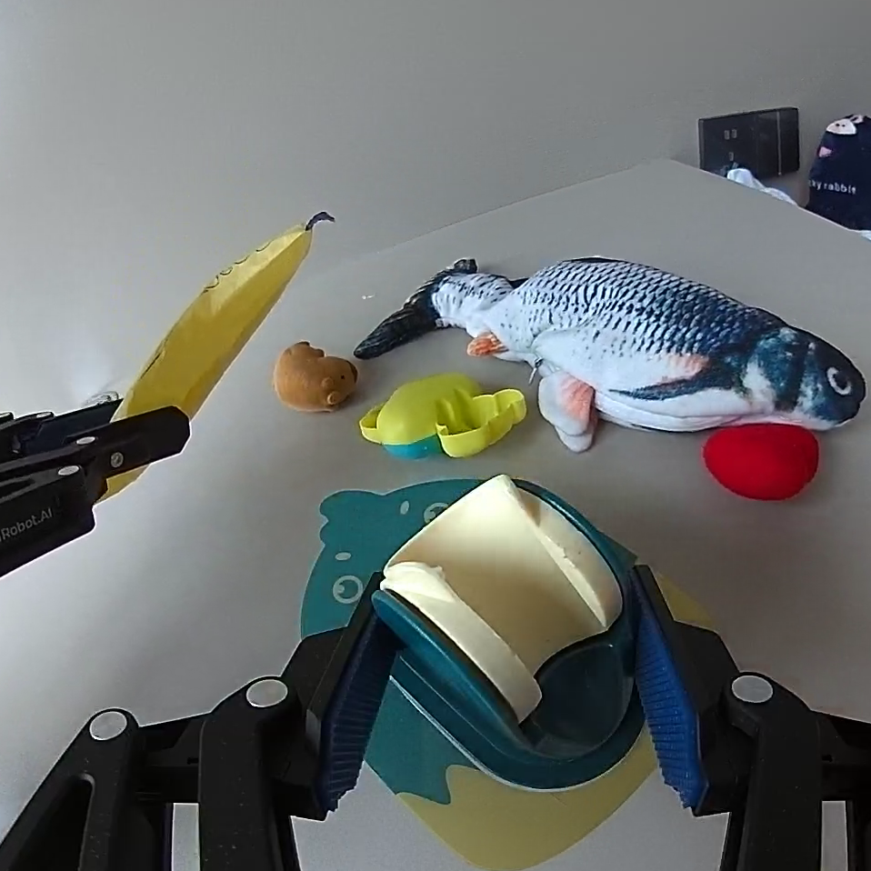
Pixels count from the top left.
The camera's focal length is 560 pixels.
### Looking at this photo, which side of the tape dispenser holds the plush fish, left or right?
Right.

### For the plush fish to have a larger x coordinate than the yellow-green plastic toy, which way must the x-axis increase across the image: right or left?
Right.

### If the camera faces along -z, as in OpenGL, which would have the smaller z coordinate, the plush fish or the tape dispenser?
The plush fish.

